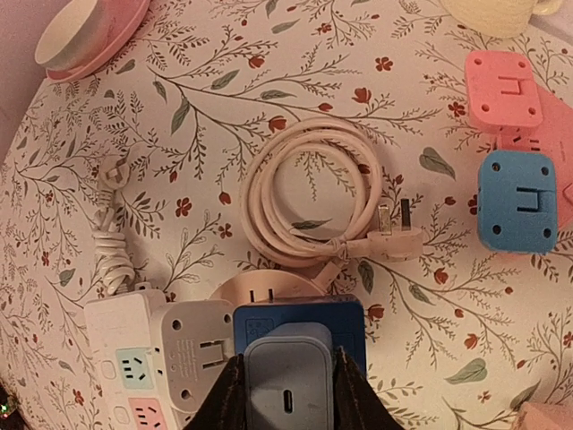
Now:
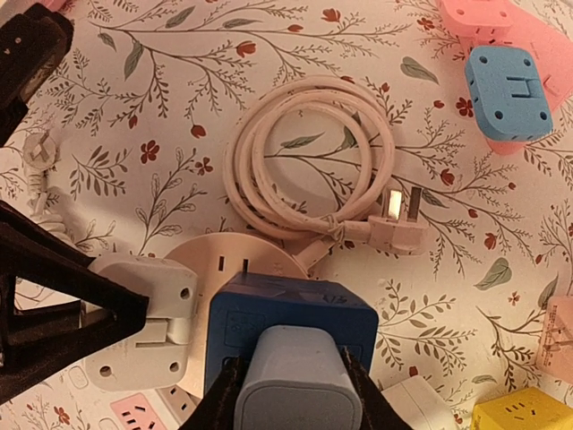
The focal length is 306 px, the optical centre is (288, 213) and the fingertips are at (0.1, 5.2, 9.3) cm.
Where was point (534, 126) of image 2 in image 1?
[533, 244]
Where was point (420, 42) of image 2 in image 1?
[446, 131]
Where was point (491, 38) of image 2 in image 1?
[516, 135]
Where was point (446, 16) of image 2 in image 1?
[471, 111]
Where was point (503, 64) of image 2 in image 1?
[517, 172]
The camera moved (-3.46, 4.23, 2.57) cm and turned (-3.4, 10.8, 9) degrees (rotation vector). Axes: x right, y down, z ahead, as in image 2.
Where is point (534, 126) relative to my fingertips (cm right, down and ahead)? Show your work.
In image 1: (533, 244)
Lens distortion: too large to triangulate
Estimated depth ~ 14.2 cm
Right of the camera ~ 15.3 cm
Down from the camera ~ -5.4 cm
From the fingertips = (right, down, depth) - fingertips = (15.3, -5.4, 14.2) - (0.1, 5.2, 9.3) = (15.2, -10.6, 4.9) cm
If I closed now, would that point be between the fingertips? no
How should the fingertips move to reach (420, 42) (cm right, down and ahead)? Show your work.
In image 1: (446, 131)
Lens distortion: too large to triangulate
Estimated depth ~ 20.2 cm
Right of the camera ~ 10.5 cm
Down from the camera ~ -13.6 cm
From the fingertips = (right, down, depth) - fingertips = (10.5, -13.6, 20.2) - (0.1, 5.2, 9.3) = (10.4, -18.8, 10.9) cm
If I closed now, would that point be between the fingertips? no
